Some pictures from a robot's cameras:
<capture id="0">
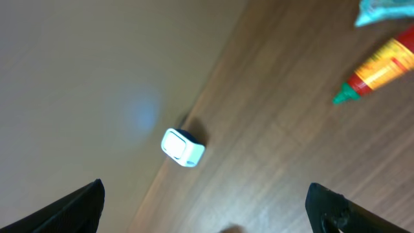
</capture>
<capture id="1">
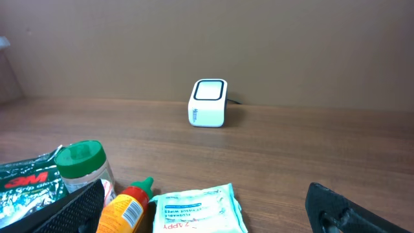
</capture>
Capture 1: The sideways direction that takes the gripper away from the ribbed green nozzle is right.
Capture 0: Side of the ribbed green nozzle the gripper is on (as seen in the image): left
